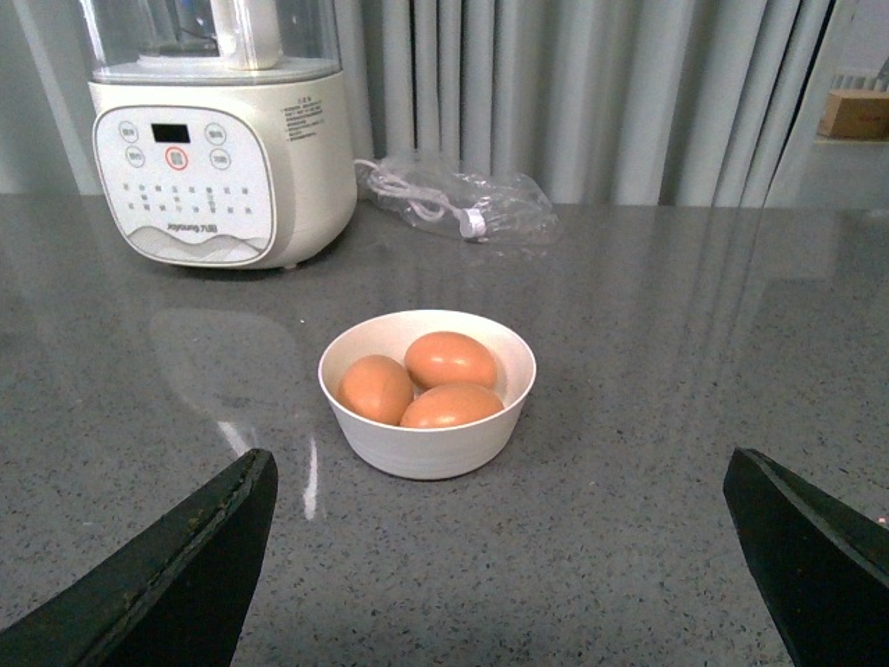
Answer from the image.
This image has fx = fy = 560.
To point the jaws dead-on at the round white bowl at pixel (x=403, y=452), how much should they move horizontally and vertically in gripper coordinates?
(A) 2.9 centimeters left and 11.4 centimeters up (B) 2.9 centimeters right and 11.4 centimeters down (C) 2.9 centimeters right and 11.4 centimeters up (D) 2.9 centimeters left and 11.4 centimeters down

(D)

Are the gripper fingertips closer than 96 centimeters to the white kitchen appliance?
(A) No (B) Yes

(B)

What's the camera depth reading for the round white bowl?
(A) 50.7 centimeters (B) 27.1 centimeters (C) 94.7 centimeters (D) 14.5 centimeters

(B)

